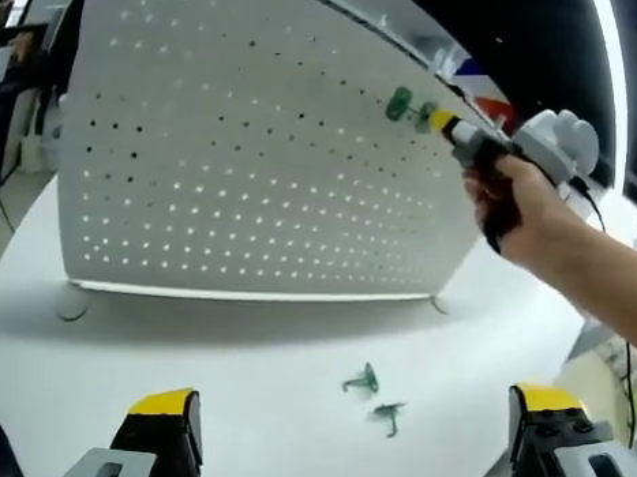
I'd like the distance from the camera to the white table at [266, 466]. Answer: 21.0 cm
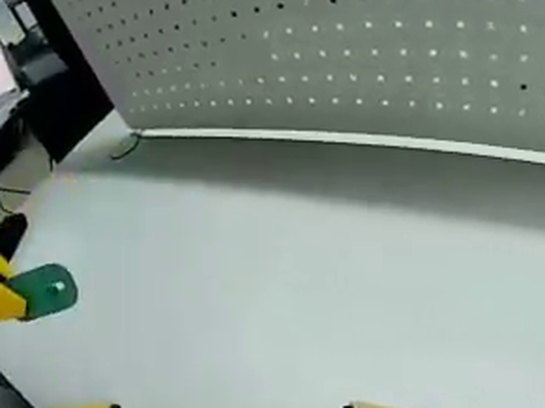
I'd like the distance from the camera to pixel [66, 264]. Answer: 40.8 cm
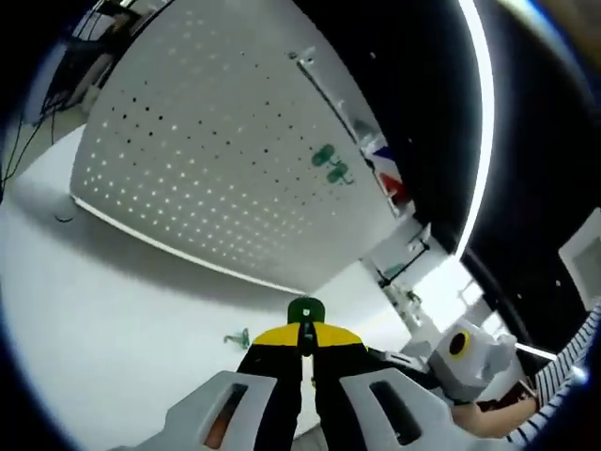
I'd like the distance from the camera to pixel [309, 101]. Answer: 24.3 cm
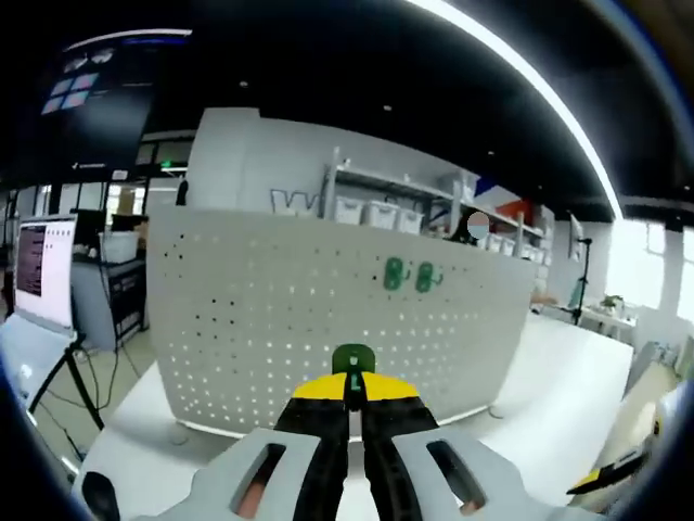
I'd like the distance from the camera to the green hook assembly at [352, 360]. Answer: 11.9 cm
